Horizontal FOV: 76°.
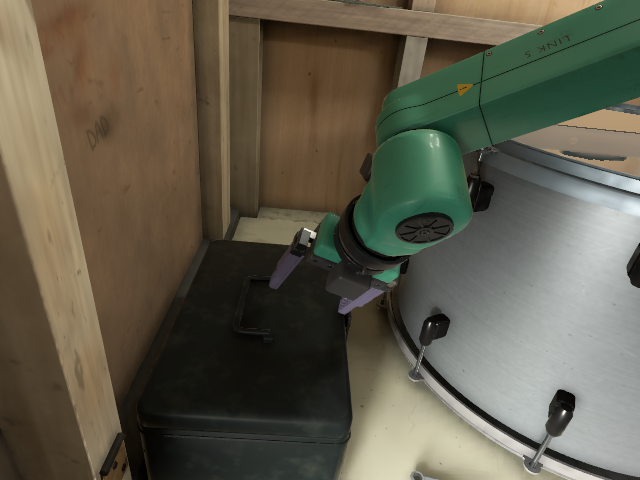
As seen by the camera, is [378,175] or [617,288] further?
[617,288]

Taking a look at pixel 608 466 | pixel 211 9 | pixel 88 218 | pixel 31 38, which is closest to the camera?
pixel 31 38

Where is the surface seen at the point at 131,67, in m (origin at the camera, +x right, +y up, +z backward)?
(-0.208, 0.191, -0.453)

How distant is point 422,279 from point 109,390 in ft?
1.408

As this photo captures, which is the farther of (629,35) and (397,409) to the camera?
(397,409)

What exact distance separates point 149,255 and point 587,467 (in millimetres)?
604

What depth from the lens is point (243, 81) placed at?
85.8cm

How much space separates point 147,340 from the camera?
57.9 centimetres

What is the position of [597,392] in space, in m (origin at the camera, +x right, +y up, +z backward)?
(0.300, -0.165, -0.444)

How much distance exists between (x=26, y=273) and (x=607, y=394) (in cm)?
53.7

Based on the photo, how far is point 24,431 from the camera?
291 millimetres

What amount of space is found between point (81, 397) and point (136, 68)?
35.7 centimetres

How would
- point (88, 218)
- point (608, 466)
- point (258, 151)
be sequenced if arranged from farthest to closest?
point (258, 151), point (608, 466), point (88, 218)

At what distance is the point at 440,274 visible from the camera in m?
0.560

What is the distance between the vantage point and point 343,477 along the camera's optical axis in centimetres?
46.9

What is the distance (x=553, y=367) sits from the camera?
1.504ft

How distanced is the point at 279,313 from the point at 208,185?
0.399m

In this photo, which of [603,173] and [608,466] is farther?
[608,466]

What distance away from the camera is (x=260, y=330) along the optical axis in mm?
460

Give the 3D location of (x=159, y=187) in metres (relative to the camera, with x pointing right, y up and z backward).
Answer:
(-0.225, 0.074, -0.575)

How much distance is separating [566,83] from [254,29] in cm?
69.4

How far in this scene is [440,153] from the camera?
281 millimetres

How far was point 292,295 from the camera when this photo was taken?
53.4 centimetres
